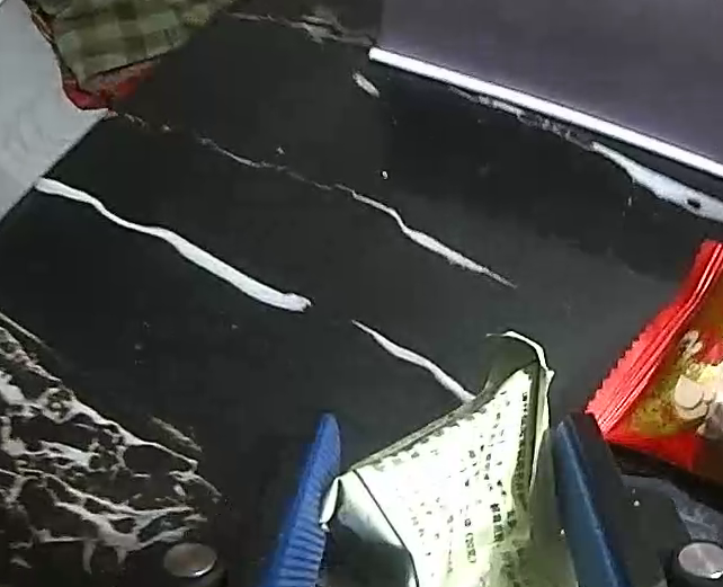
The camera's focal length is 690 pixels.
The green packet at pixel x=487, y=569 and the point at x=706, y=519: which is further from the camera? the point at x=706, y=519
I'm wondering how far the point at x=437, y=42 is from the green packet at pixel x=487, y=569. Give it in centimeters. 14.7 cm
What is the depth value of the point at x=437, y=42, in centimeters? 19.1 cm
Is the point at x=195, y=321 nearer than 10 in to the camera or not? yes
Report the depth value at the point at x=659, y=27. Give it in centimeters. 15.5 cm
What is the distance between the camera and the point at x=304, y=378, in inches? 5.9 in
